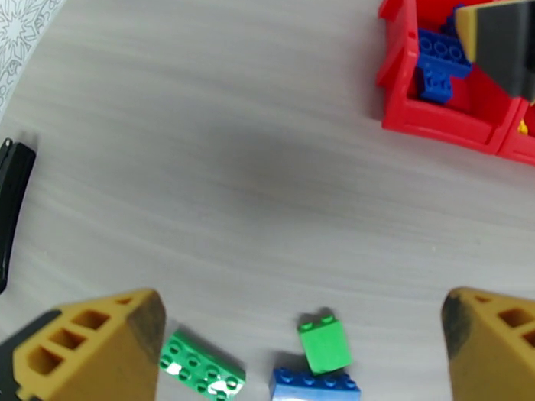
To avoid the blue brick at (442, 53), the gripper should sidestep left.
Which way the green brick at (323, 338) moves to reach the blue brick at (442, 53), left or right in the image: right.
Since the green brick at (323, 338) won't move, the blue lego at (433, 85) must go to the left in the image to meet it.
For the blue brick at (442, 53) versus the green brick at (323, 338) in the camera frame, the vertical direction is up.
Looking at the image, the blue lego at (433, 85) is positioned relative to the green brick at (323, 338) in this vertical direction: up.
